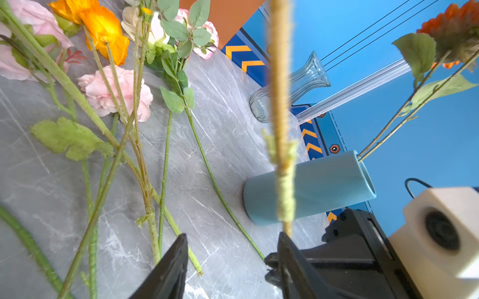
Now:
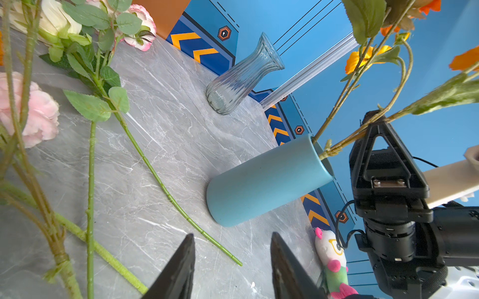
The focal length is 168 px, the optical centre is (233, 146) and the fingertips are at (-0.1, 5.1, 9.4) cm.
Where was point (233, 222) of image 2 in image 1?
[263, 222]
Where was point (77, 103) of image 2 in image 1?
[165, 97]
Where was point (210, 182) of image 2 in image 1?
[247, 181]
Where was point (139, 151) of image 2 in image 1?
[198, 142]
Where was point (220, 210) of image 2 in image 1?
[254, 208]
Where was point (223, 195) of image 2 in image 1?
[258, 195]
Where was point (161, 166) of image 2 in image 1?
[210, 158]
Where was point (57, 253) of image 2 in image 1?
[147, 205]
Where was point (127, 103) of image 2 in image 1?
[193, 101]
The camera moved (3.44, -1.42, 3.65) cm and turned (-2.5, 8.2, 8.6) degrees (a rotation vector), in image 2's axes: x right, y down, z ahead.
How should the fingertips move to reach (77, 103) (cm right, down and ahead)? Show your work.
Match in image 1: (165, 97)
Lens distortion: small
Without the rotation = (165, 97) rotated by (2.5, -8.2, -8.6) degrees = (126, 99)
Parallax in x = 126 − 77 = 49 px
Pixels from centre = 126 − 233 = -107 px
Depth = (focal length × move right − pixels from centre × move ahead) ÷ parallax = (168 × 3.44 − (-107) × 3.65) ÷ 49 = (577.92 − (-390.55)) ÷ 49 = 968.47 ÷ 49 = 19.8 cm
Right of the camera ≈ -18.4 cm
Down from the camera ≈ -4.7 cm
From the fingertips = (right, down, depth) − fingertips = (-18.4, -4.7, 19.8) − (-0.1, 5.1, 9.4) = (-18.3, -9.8, 10.4) cm
Would the fingertips close on that exact spot? no
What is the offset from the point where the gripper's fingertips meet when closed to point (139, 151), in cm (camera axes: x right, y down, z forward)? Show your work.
Match in image 1: (198, 142)
Lens distortion: small
Without the rotation = (198, 142) rotated by (2.5, -8.2, -8.6) degrees = (171, 142)
Parallax in x = 171 − 139 = 32 px
Pixels from centre = 171 − 233 = -62 px
Depth = (focal length × move right − pixels from centre × move ahead) ÷ parallax = (168 × 3.44 − (-62) × 3.65) ÷ 32 = (577.92 − (-226.3)) ÷ 32 = 804.22 ÷ 32 = 25.1 cm
Right of the camera = (x − centre x) × depth ÷ focal length = (139 − 233) × 25.1 ÷ 168 = -14.0 cm
Down from the camera = (y − centre y) × depth ÷ focal length = (151 − 146) × 25.1 ÷ 168 = 0.7 cm
From the fingertips = (right, down, depth) − fingertips = (-14.0, 0.7, 25.1) − (-0.1, 5.1, 9.4) = (-13.9, -4.4, 15.7) cm
Would the fingertips close on that exact spot? no
